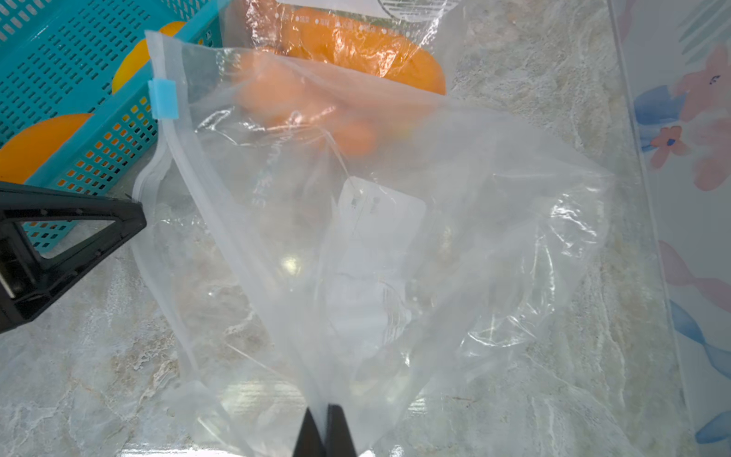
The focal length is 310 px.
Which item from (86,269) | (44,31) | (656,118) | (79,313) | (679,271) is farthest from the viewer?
(656,118)

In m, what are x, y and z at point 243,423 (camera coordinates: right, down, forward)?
(-0.123, 0.181, 0.289)

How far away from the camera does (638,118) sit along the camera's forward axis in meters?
0.479

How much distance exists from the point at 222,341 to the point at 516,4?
21.78 inches

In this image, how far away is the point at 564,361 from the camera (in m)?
0.365

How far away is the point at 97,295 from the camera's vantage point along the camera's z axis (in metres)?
0.289

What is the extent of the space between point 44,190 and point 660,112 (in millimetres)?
637

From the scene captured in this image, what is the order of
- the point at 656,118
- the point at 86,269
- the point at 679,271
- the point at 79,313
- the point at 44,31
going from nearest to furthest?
1. the point at 86,269
2. the point at 79,313
3. the point at 44,31
4. the point at 679,271
5. the point at 656,118

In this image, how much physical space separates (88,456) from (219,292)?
7.31 inches

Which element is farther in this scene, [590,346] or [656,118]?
[656,118]

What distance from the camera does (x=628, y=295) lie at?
0.398 meters

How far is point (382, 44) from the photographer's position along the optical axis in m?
0.266

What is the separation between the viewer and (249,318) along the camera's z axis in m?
0.310

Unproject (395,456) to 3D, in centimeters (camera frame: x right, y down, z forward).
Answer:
(2.9, 21.6, 31.0)

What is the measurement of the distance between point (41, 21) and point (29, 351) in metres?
0.356

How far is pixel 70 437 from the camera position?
0.847 ft

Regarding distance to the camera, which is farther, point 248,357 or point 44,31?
point 44,31

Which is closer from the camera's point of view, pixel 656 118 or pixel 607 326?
pixel 607 326

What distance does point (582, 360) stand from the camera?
1.210 ft

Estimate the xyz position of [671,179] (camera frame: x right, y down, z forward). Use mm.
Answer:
(376, -54, 438)

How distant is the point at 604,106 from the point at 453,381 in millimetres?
386

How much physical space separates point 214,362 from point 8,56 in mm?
413

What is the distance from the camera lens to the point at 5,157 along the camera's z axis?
0.242 meters
